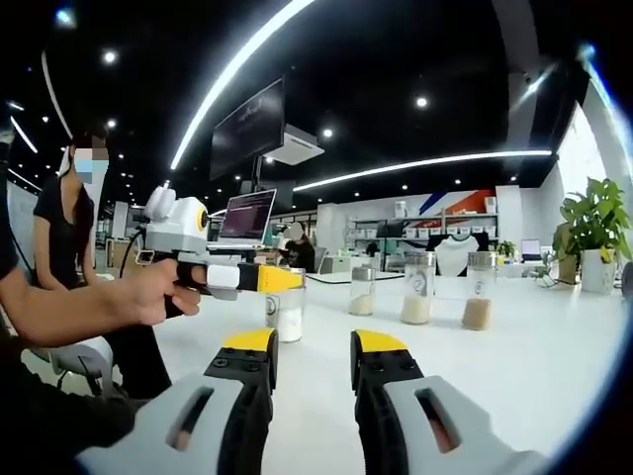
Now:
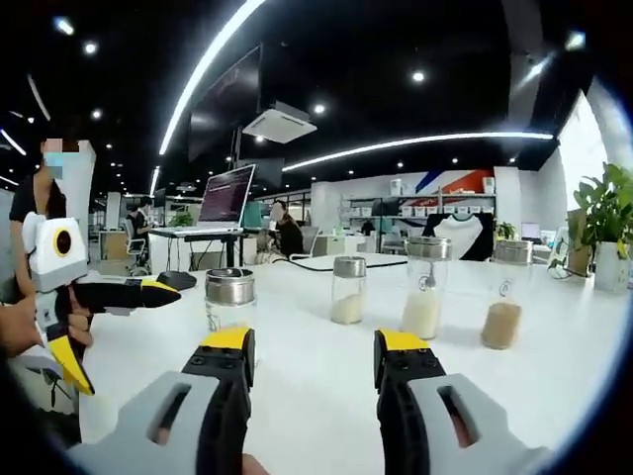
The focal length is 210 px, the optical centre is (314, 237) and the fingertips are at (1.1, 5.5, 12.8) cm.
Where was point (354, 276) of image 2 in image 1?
[367, 280]
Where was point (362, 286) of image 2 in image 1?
[372, 289]
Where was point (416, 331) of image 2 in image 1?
[412, 318]
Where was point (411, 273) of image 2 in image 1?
[409, 277]
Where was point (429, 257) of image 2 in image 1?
[420, 265]
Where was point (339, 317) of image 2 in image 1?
[355, 310]
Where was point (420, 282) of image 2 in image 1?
[415, 284]
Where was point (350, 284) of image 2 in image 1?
[363, 286]
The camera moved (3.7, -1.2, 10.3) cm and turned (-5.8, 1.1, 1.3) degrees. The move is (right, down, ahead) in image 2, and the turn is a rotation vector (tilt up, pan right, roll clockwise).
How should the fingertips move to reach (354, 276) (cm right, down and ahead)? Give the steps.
Same point in image 1: (367, 280)
Lens distortion: too large to triangulate
Estimated depth ~ 26.2 cm
Right of the camera ~ 5.2 cm
Down from the camera ~ 5.1 cm
From the fingertips = (right, down, depth) - fingertips = (5.2, 5.1, 26.2) - (1.1, 5.5, 12.8) = (4.1, -0.4, 13.4) cm
Would closing now pinch that exact spot? no
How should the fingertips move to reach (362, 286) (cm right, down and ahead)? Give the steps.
Same point in image 1: (372, 289)
Lens distortion: too large to triangulate
Estimated depth ~ 27.0 cm
Right of the camera ~ 6.4 cm
Down from the camera ~ 6.6 cm
From the fingertips = (right, down, depth) - fingertips = (6.4, 6.6, 27.0) - (1.1, 5.5, 12.8) = (5.3, 1.1, 14.2) cm
Would closing now pinch that exact spot? no
